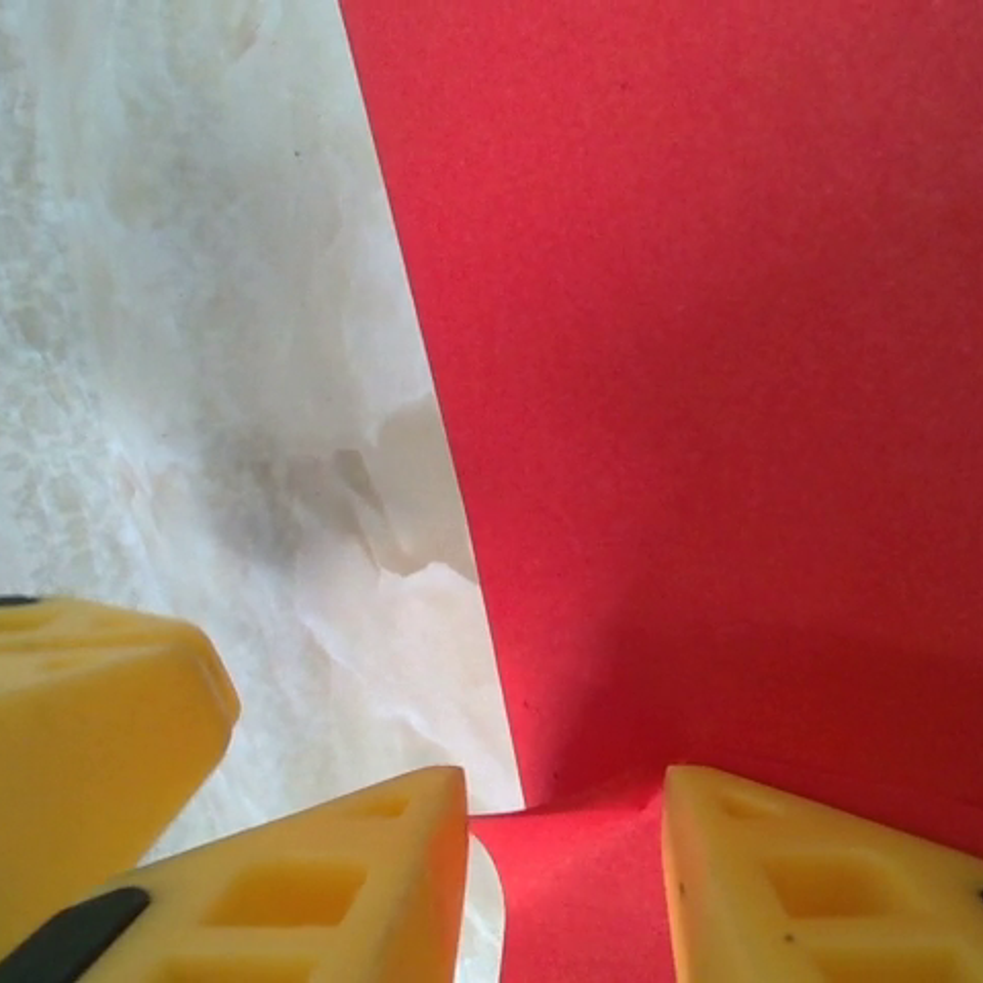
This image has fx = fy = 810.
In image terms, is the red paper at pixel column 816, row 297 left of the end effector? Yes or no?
no
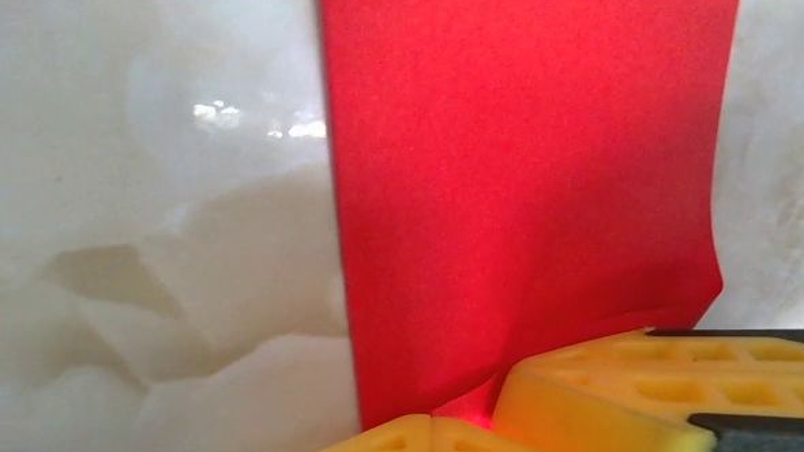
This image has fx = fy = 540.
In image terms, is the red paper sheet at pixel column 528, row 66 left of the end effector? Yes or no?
no
